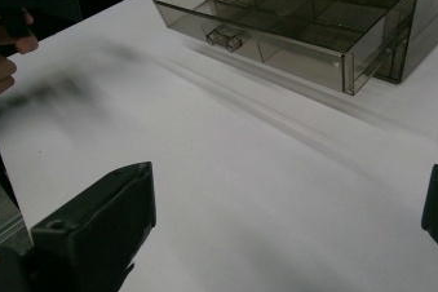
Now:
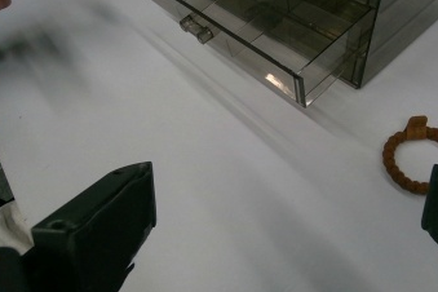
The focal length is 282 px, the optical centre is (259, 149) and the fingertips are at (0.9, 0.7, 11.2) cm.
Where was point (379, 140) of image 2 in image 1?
out of view
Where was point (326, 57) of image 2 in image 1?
[365, 44]
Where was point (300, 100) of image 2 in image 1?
[348, 86]
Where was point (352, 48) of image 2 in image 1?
[389, 37]
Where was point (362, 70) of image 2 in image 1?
[403, 60]
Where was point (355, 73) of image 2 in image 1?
[395, 65]
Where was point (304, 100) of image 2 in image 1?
[353, 86]
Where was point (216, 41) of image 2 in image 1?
[245, 50]
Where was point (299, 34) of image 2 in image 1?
[328, 37]
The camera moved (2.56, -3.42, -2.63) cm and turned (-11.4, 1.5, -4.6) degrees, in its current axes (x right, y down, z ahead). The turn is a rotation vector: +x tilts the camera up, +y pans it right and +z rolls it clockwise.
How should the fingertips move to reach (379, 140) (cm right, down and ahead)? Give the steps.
In image 1: out of view, so can't triangulate
Depth ≈ 20.7 cm
Right of the camera = (x - centre x) * depth / focal length = (379 - 259) * 20.7 / 282 = 8.8 cm
Down from the camera = (y - centre y) * depth / focal length = (140 - 149) * 20.7 / 282 = -0.7 cm
From the fingertips = (right, down, depth) - fingertips = (8.8, -0.7, 20.7) - (0.9, 0.7, 11.2) = (7.9, -1.4, 9.5) cm
Between the fingers? no
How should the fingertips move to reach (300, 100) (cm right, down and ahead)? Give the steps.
In image 1: (348, 86)
Lens distortion: small
Without the rotation = (348, 86) rotated by (11.4, -1.5, 4.6) degrees = (353, 32)
Disparity in y = 32 - 100 = -68 px
Pixels from centre = 32 - 149 = -117 px
Depth = (focal length * move down - pixels from centre * move ahead) / disparity = (282 * (-3.42) - (-117) * (-2.63)) / (-68) = (-964.44 - 307.71) / (-68) = -1272.15 / (-68) = 18.7 cm
Right of the camera = (x - centre x) * depth / focal length = (300 - 259) * 18.7 / 282 = 2.7 cm
Down from the camera = (y - centre y) * depth / focal length = (100 - 149) * 18.7 / 282 = -3.2 cm
From the fingertips = (right, down, depth) - fingertips = (2.7, -3.2, 18.7) - (0.9, 0.7, 11.2) = (1.8, -3.9, 7.5) cm
Between the fingers? no
